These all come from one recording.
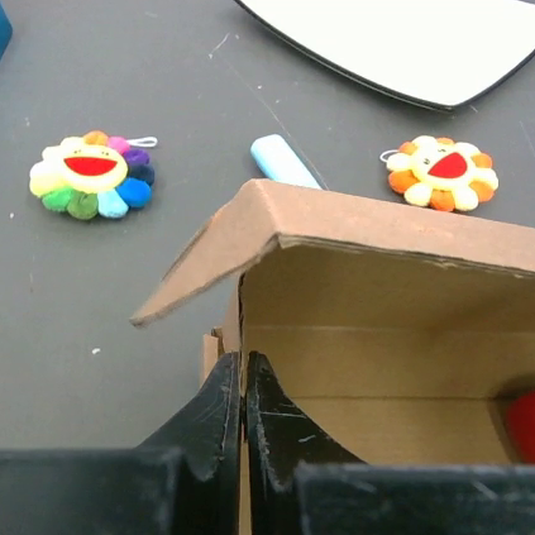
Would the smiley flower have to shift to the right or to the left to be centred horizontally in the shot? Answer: Right
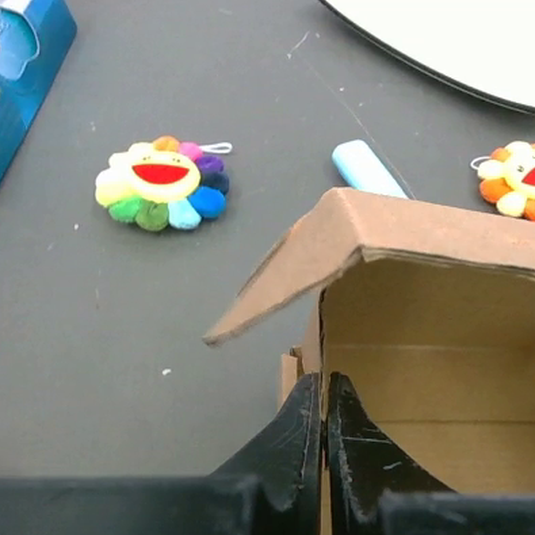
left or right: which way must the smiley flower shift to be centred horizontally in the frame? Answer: Right
